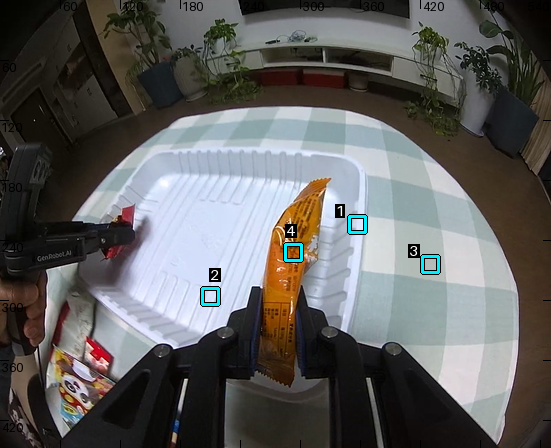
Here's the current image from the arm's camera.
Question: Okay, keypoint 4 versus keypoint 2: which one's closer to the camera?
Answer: keypoint 4

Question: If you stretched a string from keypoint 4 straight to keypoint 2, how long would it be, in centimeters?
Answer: about 8.9 centimeters

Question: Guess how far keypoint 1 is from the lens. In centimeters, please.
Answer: about 14.0 centimeters

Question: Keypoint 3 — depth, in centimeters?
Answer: about 14.3 centimeters

